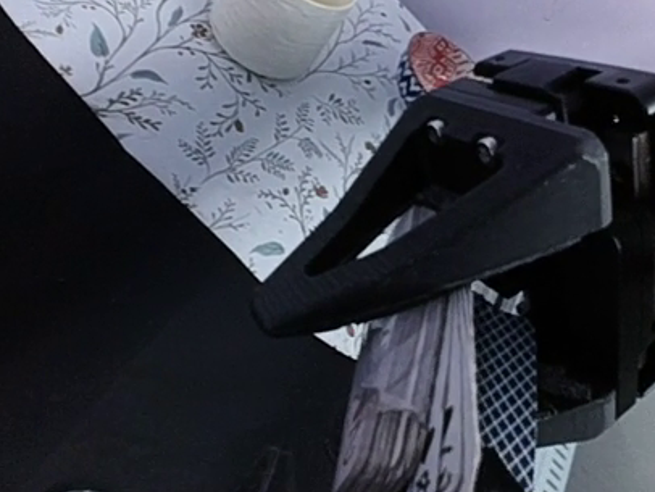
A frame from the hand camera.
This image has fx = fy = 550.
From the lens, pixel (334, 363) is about thirty-five centimetres away.
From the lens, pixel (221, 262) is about thirty-four centimetres away.
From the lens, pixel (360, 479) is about eight centimetres away.
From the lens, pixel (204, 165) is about thirty-seven centimetres away.
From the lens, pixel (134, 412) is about twenty-seven centimetres away.
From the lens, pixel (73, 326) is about twenty-seven centimetres away.
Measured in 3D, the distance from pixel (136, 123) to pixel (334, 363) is twenty-one centimetres.
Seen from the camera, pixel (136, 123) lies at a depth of thirty-five centimetres.
